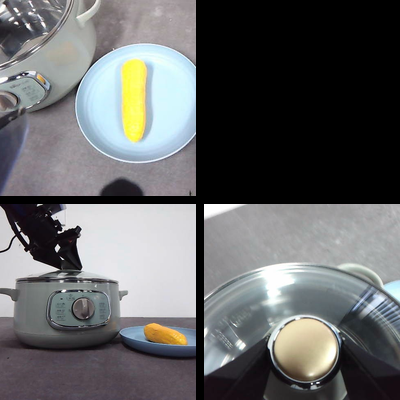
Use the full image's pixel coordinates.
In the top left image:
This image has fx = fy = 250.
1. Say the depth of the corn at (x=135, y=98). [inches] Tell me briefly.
The corn at (x=135, y=98) is at a depth of 14.6 inches.
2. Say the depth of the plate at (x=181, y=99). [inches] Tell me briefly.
The plate at (x=181, y=99) is at a depth of 15.4 inches.
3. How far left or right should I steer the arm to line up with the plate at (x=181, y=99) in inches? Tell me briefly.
Measured sideways from the fingers, the position of the plate at (x=181, y=99) is 3.9 inches right.
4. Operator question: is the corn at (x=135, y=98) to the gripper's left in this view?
no
